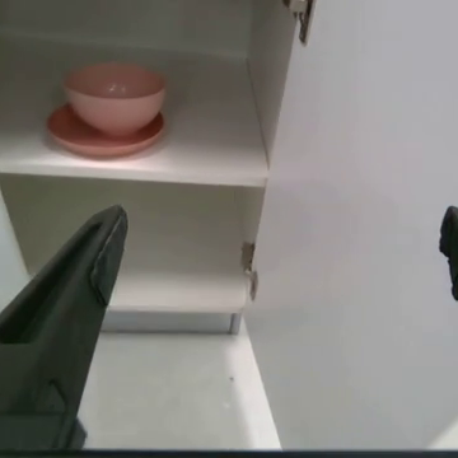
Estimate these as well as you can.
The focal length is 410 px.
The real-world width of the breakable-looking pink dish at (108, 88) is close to 12.3 cm.
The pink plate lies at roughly 56.2 cm from the camera.
